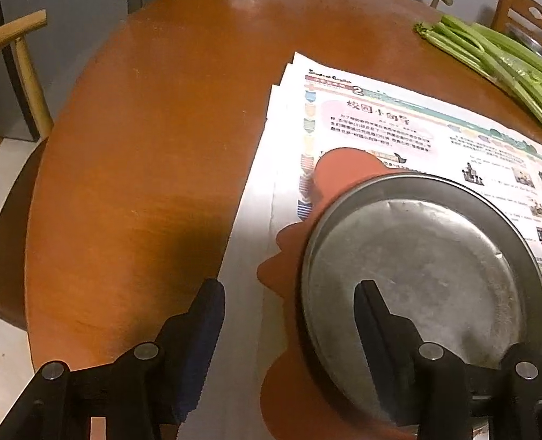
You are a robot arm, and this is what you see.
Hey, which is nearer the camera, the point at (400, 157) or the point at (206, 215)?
The point at (206, 215).
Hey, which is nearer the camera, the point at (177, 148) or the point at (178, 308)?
The point at (178, 308).
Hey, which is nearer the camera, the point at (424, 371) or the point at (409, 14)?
The point at (424, 371).
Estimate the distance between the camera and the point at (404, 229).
17.0 centimetres.
